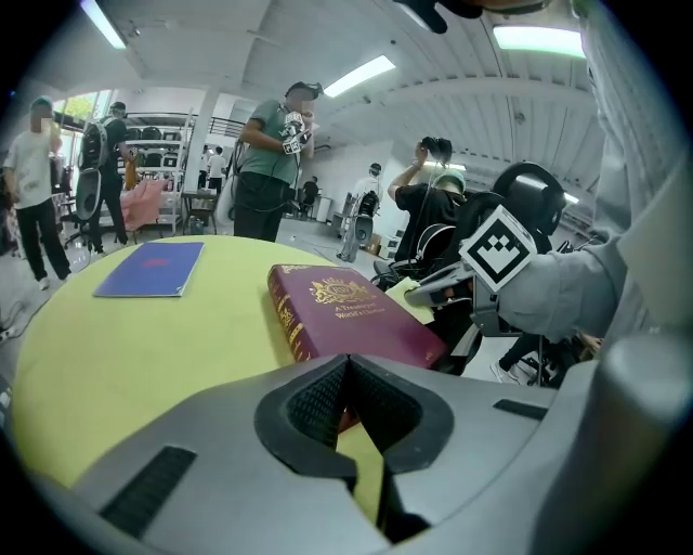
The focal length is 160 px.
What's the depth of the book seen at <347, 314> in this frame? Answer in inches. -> Approx. 7 in
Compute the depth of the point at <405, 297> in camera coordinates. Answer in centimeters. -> Approx. 26 cm
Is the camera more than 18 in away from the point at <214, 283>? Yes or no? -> No
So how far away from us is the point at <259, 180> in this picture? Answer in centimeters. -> Approx. 88 cm
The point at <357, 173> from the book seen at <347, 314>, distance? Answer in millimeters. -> Approx. 4816 mm
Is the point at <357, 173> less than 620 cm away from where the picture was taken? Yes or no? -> Yes
